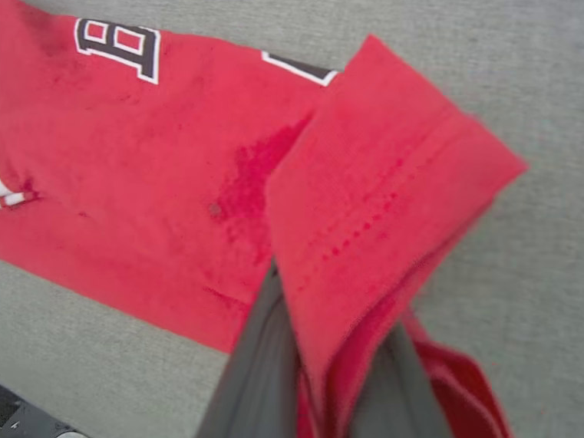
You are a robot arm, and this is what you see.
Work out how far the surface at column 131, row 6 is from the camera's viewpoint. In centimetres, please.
20.2 cm

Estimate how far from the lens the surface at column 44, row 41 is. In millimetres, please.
199 mm

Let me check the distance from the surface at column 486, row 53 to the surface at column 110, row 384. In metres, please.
0.238 m

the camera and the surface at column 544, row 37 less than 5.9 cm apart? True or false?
False

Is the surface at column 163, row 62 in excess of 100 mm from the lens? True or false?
True

